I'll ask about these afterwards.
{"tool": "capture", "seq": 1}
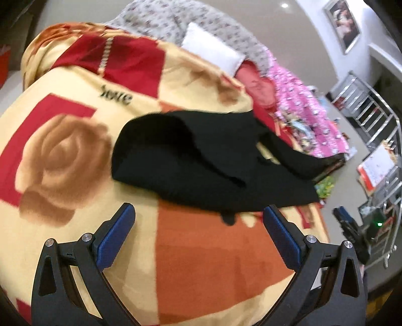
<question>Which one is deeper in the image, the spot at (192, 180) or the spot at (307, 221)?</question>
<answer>The spot at (307, 221)</answer>
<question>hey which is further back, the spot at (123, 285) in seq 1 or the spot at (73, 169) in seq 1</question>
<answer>The spot at (73, 169) in seq 1</answer>
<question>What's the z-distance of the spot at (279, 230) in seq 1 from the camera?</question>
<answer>8.1 cm</answer>
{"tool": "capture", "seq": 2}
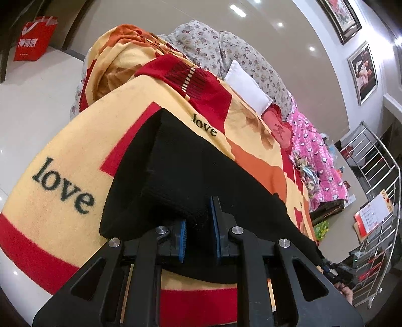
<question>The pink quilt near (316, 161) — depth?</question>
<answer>109.1 cm</answer>
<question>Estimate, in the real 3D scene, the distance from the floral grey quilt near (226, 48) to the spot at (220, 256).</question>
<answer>107.9 cm</answer>
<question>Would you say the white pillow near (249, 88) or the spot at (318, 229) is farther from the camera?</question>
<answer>The spot at (318, 229)</answer>
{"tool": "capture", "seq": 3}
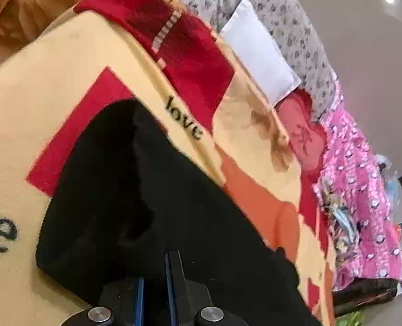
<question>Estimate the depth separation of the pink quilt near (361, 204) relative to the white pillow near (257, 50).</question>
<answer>35.5 cm</answer>
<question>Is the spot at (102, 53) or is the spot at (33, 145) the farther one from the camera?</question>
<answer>The spot at (102, 53)</answer>
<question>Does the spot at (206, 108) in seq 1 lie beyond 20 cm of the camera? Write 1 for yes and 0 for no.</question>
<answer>1</answer>
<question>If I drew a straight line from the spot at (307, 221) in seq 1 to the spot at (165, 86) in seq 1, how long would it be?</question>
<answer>46.0 cm</answer>
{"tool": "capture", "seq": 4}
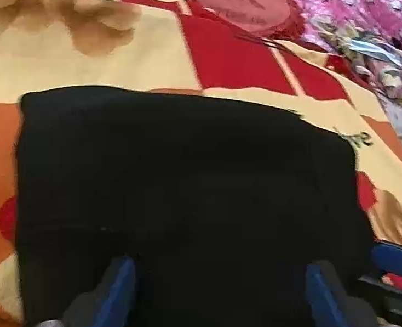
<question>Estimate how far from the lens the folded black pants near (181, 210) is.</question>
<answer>14.0 cm</answer>
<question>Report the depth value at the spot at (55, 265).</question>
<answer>11.1 cm</answer>
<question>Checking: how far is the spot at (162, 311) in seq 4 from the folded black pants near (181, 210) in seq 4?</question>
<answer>4.3 cm</answer>
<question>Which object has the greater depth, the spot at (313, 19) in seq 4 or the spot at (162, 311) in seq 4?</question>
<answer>The spot at (313, 19) in seq 4</answer>
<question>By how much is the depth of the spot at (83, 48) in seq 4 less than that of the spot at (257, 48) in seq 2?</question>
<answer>69.2 cm</answer>
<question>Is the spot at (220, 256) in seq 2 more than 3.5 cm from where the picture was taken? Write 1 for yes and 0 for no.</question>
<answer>1</answer>
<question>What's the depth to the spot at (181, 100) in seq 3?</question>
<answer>34.4 cm</answer>
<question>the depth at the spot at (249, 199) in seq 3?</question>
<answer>39.6 cm</answer>
